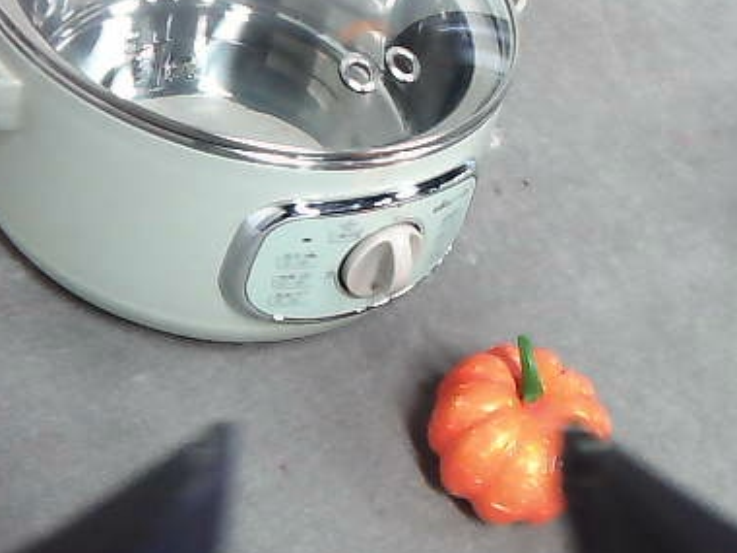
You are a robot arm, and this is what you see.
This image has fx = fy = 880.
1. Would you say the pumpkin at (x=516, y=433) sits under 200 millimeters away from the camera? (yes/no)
No.
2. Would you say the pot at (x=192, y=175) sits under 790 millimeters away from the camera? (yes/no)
Yes.
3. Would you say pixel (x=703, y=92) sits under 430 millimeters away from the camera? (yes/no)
No.
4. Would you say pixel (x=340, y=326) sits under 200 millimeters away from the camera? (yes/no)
No.
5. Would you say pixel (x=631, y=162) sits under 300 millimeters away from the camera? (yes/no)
No.
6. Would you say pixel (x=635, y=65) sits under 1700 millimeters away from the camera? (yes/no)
Yes.
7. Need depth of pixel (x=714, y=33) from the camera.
Roughly 757 millimeters.
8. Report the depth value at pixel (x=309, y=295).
Roughly 373 millimeters.
